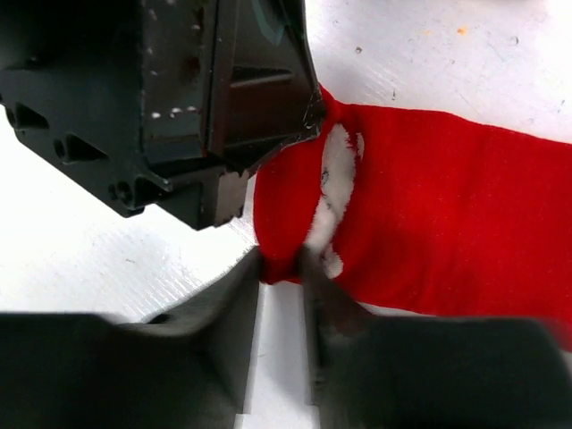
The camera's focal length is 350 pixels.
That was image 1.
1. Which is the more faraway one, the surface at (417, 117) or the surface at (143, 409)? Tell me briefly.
The surface at (417, 117).
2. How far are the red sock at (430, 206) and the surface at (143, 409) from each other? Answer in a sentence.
They're about 12.1 centimetres apart.
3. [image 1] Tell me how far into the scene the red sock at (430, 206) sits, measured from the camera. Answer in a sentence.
Its depth is about 13.5 centimetres.
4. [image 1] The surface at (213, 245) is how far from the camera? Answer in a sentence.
Its depth is about 16.4 centimetres.
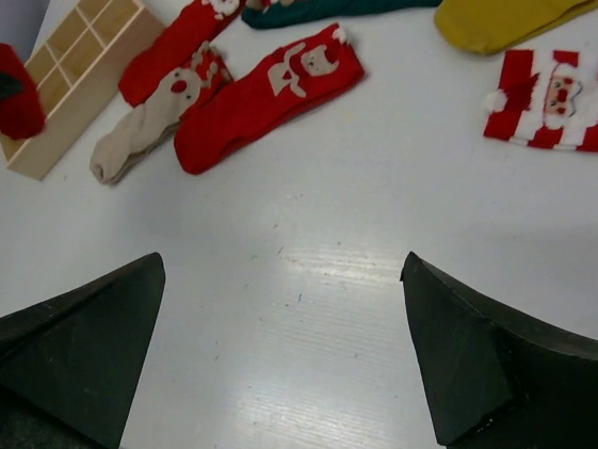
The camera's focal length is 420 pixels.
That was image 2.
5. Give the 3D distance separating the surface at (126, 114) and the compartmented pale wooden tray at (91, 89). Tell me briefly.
About 6.6 centimetres apart.
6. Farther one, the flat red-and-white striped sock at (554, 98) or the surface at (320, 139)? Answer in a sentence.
It would be the surface at (320, 139).
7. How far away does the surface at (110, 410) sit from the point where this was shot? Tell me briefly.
11.0 centimetres from the camera.
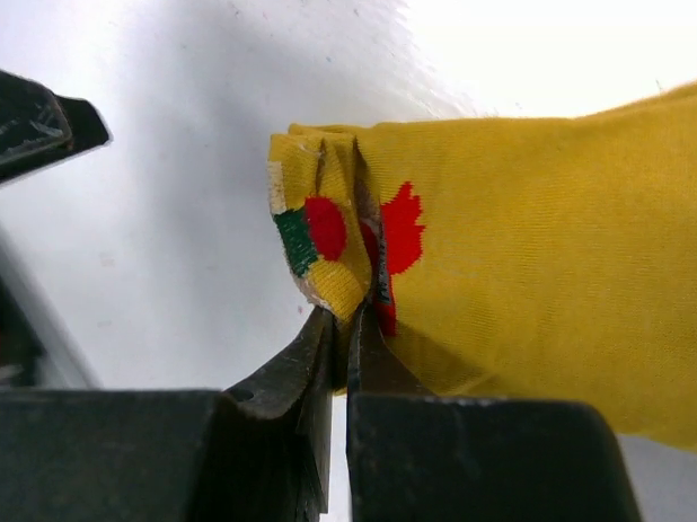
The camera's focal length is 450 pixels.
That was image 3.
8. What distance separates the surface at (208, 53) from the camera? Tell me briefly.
18.8 centimetres.
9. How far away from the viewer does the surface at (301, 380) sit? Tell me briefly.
Roughly 8.3 centimetres from the viewpoint.
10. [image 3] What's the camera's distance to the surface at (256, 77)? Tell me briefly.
17.3 centimetres.
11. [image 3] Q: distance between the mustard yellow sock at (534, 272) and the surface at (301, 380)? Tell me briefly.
Best guess: 6.5 centimetres.
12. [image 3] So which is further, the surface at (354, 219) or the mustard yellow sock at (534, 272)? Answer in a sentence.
The surface at (354, 219) is farther.
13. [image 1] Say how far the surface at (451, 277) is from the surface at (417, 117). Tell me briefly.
Roughly 6.4 centimetres.
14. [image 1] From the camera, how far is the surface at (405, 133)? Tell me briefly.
Maybe 13.5 centimetres.
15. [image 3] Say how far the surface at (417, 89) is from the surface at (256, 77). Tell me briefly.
Roughly 7.1 centimetres.
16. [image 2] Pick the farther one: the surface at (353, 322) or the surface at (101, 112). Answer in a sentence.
The surface at (101, 112) is further.
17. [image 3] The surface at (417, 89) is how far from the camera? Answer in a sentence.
The camera is 13.5 centimetres from the surface at (417, 89).
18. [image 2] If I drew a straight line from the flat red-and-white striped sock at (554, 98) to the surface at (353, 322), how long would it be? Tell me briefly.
About 24.9 centimetres, straight-line.
